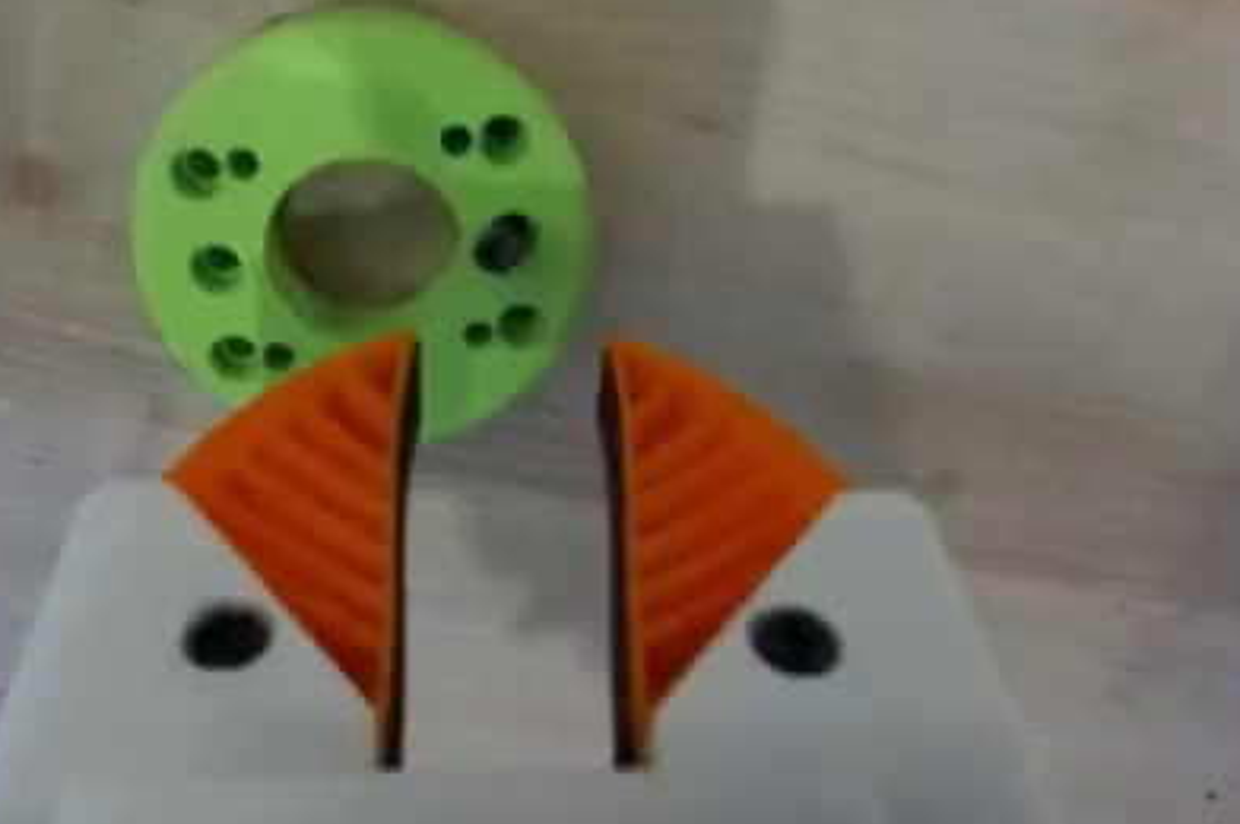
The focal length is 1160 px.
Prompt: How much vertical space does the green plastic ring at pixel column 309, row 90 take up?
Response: 23 millimeters

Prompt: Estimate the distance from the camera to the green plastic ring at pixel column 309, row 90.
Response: 219 millimeters

